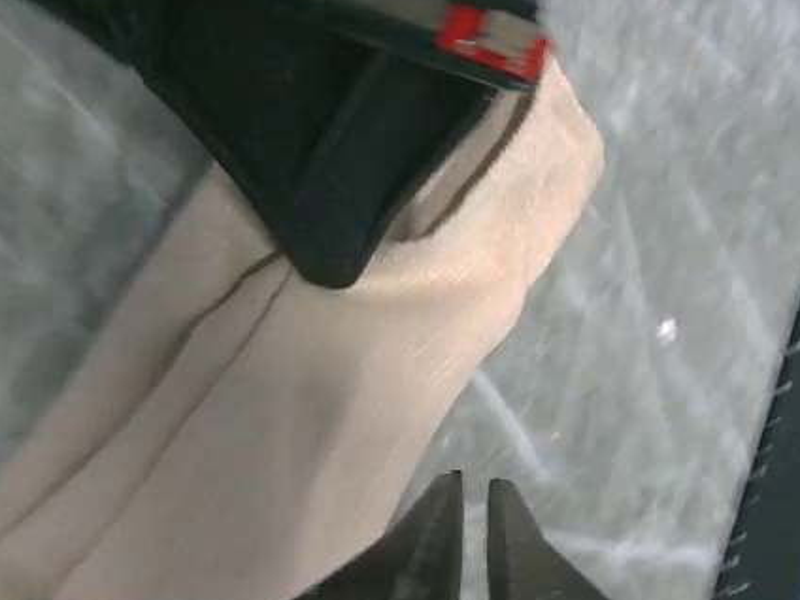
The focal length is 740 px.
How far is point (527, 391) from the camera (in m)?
0.249
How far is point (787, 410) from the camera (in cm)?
33.6
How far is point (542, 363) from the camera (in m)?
0.252
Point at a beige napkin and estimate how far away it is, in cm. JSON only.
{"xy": [234, 438], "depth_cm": 18.9}
